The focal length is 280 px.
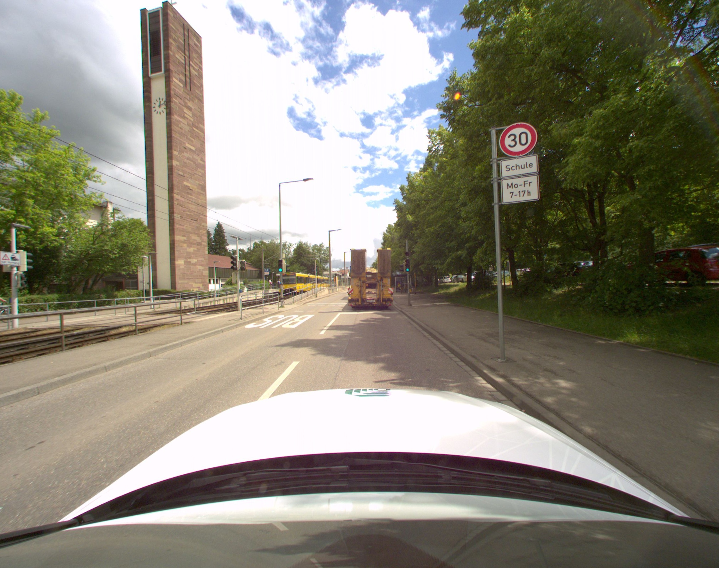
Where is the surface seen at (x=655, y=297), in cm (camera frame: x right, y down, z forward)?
(884, 40, 820)

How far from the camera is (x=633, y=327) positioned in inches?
252

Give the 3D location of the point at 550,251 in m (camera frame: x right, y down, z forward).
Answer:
(8.92, -1.49, 12.88)

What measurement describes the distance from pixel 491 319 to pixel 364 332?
4718mm

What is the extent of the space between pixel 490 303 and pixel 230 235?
1363 cm

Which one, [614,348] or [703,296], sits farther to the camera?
[703,296]

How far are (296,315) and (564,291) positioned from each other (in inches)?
489

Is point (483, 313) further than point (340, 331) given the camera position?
Yes

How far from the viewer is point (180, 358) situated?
6.00 m

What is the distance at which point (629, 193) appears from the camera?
5.05 m

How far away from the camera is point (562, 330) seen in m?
7.40

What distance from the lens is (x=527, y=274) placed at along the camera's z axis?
1554 centimetres

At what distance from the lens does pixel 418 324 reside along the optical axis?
400 inches

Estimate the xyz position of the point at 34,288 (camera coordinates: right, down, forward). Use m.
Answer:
(-22.28, 0.34, 19.54)

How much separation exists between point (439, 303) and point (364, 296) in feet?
18.0

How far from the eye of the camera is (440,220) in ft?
64.4

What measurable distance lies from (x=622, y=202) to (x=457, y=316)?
22.4 ft

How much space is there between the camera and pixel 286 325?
34.1ft

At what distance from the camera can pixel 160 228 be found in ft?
113

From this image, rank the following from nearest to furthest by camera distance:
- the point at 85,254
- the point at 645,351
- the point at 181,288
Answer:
the point at 645,351 < the point at 85,254 < the point at 181,288

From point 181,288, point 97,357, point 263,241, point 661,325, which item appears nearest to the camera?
point 97,357

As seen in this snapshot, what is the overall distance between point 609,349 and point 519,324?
10.9ft

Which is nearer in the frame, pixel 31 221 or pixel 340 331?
pixel 340 331
